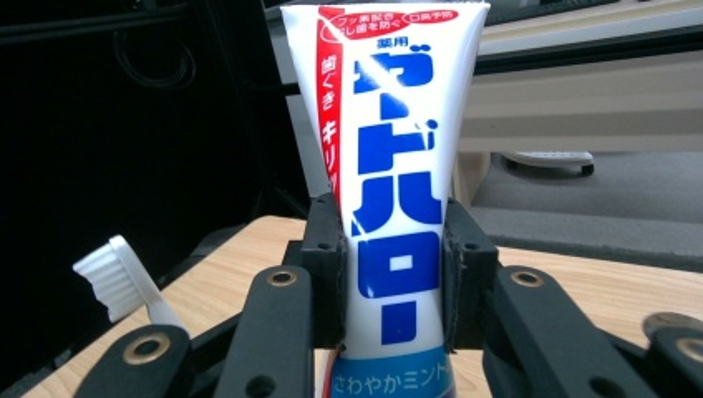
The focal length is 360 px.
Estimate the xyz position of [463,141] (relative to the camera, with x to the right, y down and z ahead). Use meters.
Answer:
(0.437, -0.221, 1.397)

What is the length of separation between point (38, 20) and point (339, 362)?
52.26 inches

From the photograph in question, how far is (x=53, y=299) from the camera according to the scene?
42.17 inches

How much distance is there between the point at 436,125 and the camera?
0.269 feet

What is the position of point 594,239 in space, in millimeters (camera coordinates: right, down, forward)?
(874, 147, 1284)

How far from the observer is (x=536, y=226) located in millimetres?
1423

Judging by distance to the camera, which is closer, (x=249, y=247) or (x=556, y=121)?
(x=249, y=247)

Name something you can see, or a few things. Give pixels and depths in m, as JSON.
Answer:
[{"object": "white toothpaste tube", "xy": [385, 208], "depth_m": 0.083}]

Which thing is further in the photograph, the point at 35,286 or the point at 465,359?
the point at 35,286

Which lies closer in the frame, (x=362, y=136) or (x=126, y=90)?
(x=362, y=136)

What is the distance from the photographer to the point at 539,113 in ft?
3.964

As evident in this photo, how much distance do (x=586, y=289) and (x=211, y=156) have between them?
4.504 feet

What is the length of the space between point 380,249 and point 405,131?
2.7cm

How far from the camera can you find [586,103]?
112.4 centimetres

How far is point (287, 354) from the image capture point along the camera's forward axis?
0.169ft

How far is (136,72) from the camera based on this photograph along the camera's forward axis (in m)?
1.190

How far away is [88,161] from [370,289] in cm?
132.1

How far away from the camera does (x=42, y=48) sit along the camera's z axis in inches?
38.84
